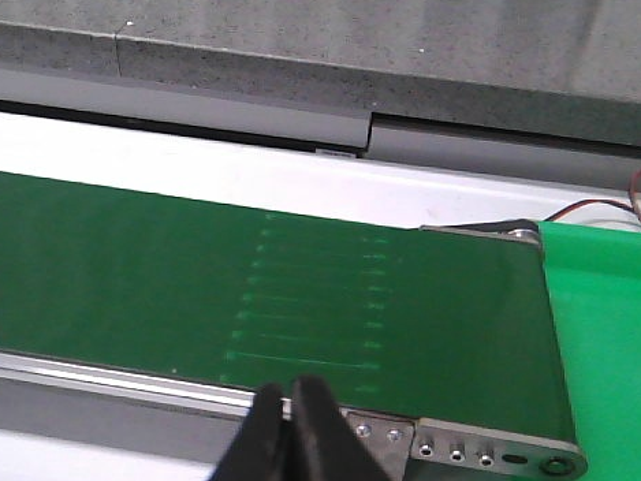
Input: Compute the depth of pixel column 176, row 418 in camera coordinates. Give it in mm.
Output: 409 millimeters or so.
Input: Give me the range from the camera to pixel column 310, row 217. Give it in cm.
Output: 45.1 centimeters, roughly.
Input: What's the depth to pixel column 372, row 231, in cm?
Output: Around 44.5 centimeters.
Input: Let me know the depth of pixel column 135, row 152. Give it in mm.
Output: Somewhere near 618 millimeters.
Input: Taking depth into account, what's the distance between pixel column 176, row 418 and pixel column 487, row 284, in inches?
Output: It's about 8.1 inches.
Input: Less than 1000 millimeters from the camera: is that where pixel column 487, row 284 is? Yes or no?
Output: yes
